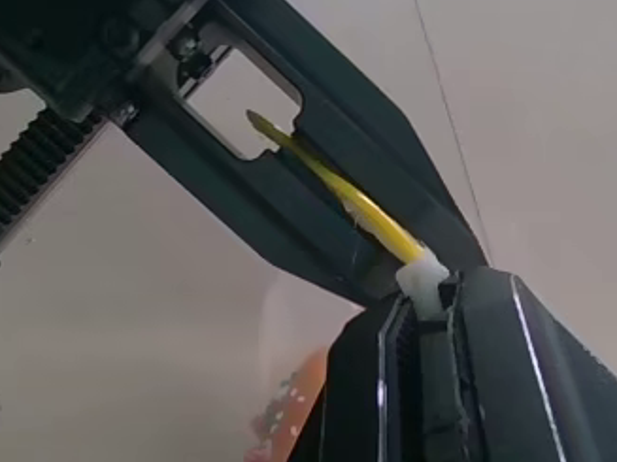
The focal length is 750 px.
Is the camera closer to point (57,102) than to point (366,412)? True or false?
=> false
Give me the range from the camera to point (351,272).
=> 128 mm
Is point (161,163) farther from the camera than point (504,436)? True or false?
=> true
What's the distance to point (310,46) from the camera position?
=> 129 mm
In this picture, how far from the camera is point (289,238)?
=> 131 mm
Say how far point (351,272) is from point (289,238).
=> 13 mm
